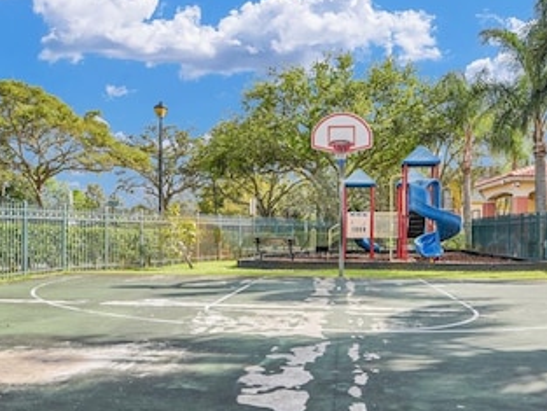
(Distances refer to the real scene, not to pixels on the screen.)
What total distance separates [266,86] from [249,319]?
25634 millimetres

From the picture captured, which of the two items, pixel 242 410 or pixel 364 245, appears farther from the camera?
pixel 364 245

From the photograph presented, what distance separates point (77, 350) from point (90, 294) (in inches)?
233

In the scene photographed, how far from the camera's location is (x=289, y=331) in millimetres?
7856

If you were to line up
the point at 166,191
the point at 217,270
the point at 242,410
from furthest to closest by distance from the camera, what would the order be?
the point at 166,191, the point at 217,270, the point at 242,410

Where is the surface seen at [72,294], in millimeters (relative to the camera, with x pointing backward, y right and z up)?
(-12483, -3888, -1735)

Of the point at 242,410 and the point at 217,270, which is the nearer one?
the point at 242,410

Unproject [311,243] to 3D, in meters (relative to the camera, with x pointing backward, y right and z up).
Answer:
(-33.25, 2.03, -2.02)

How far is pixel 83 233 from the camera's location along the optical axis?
20.4 meters

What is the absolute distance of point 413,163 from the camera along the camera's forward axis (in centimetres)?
2214

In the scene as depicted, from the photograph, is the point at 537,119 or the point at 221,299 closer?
the point at 221,299

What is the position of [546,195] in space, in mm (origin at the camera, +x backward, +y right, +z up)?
(-26962, 11655, 442)

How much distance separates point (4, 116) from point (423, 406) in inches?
1231

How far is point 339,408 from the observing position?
4.53 meters

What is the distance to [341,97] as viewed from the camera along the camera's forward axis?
32.2m

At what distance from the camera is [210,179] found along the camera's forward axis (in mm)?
44833

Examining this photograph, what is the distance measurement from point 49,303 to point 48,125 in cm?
2330

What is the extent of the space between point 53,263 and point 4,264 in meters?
2.27

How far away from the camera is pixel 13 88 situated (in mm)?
31210

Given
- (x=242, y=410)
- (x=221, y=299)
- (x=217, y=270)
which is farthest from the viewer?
(x=217, y=270)

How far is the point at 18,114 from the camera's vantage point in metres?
31.3

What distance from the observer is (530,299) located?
1173 centimetres

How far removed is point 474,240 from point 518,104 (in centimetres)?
923
